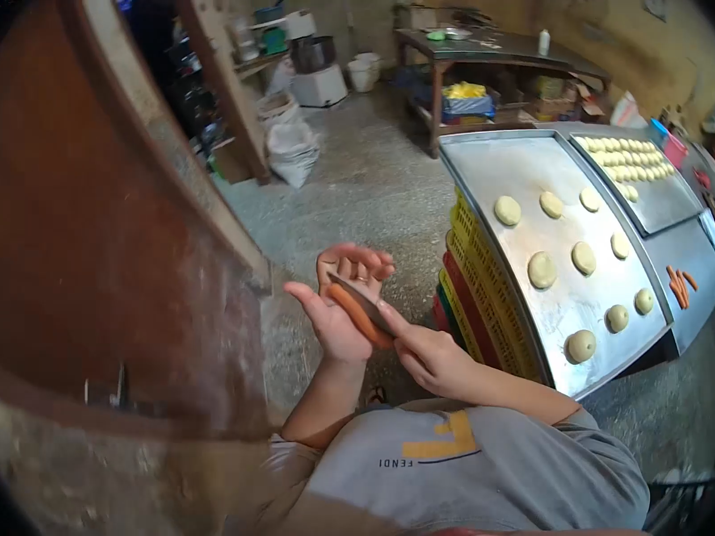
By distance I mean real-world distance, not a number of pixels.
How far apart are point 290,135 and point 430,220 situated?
4.264 feet

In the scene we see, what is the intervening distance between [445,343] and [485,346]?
58.9 centimetres

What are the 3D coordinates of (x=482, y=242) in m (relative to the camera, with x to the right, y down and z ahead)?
(0.305, -0.061, 0.626)

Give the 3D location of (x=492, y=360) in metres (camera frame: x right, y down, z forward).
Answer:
(0.395, 0.273, 0.707)

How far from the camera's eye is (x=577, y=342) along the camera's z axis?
35.3cm

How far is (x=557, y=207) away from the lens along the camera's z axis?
524 mm

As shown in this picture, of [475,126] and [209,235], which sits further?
[475,126]

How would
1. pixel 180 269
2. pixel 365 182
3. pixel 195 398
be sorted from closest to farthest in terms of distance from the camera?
pixel 195 398 < pixel 180 269 < pixel 365 182

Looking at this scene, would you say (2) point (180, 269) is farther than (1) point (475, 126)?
No

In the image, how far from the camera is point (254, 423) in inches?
41.46

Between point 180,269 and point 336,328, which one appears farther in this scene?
point 180,269

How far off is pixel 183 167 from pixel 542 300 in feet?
4.118

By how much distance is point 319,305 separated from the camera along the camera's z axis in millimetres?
246

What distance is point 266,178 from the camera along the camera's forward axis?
2088 millimetres

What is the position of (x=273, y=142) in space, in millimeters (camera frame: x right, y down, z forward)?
(-653, -969, 1904)

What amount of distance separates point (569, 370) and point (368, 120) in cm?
242.8

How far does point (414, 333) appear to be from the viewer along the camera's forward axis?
0.254 meters

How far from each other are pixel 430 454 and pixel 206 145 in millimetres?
2778

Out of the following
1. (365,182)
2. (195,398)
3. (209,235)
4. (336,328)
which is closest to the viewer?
(336,328)

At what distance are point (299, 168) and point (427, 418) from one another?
2027 millimetres

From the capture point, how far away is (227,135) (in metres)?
1.991

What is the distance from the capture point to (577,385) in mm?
341

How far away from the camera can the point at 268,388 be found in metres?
1.361
